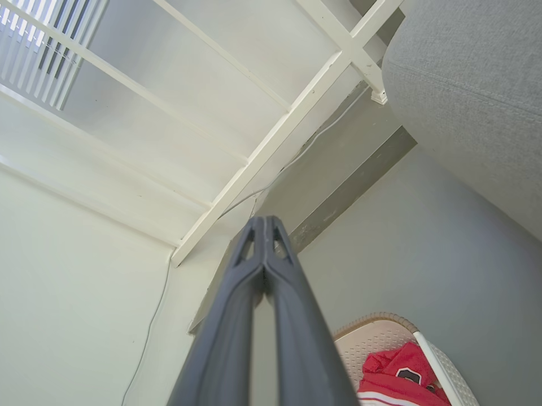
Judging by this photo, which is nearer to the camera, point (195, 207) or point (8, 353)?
point (8, 353)

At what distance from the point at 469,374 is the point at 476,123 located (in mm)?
350

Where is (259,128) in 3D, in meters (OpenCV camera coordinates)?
(-0.040, -0.268, 0.993)

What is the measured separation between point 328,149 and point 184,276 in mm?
653

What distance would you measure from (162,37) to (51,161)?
0.498m

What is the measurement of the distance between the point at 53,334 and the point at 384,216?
3.096ft

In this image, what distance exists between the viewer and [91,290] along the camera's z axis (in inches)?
31.38

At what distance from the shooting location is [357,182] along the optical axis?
0.710 metres

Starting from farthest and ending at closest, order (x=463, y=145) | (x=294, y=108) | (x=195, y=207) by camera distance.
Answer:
(x=195, y=207), (x=294, y=108), (x=463, y=145)

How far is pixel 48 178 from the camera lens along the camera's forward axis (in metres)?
0.745

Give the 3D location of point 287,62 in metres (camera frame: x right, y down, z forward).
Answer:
(0.052, -0.456, 0.891)

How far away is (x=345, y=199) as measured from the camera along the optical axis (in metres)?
0.732

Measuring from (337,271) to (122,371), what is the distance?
2.433ft

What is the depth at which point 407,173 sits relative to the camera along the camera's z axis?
648 millimetres

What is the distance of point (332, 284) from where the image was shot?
66.3cm

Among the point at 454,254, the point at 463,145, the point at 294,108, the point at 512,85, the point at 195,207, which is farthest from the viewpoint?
the point at 195,207

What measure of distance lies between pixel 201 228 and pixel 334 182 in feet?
1.451

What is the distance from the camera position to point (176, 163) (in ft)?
3.253

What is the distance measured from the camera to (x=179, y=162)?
0.992 metres

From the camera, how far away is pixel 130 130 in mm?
906

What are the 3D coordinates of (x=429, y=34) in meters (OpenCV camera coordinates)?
(0.174, -0.186, 0.306)

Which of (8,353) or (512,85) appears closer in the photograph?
(512,85)

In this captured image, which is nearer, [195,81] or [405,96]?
[405,96]
